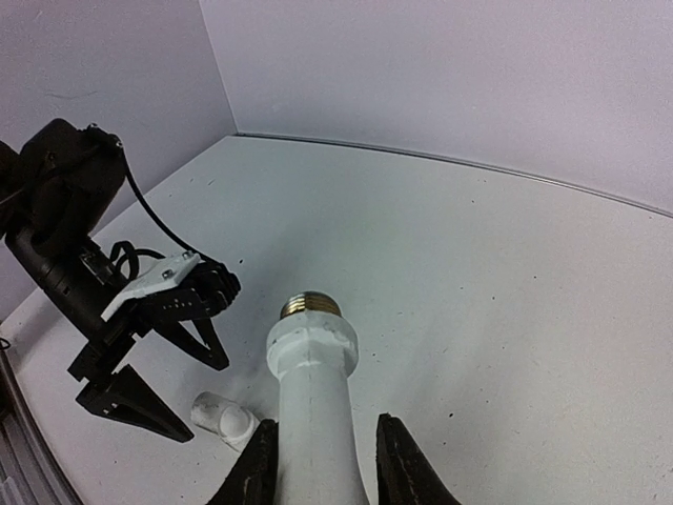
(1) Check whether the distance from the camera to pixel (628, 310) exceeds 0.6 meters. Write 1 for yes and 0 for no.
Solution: 0
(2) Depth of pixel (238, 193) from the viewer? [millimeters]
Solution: approx. 640 millimeters
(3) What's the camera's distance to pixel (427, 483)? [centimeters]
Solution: approx. 6.2 centimeters
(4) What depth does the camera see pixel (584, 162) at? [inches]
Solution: approx. 19.4 inches
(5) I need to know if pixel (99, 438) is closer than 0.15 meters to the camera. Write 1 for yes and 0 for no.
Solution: 0
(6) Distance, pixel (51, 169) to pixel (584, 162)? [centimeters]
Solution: approx. 68.6 centimeters
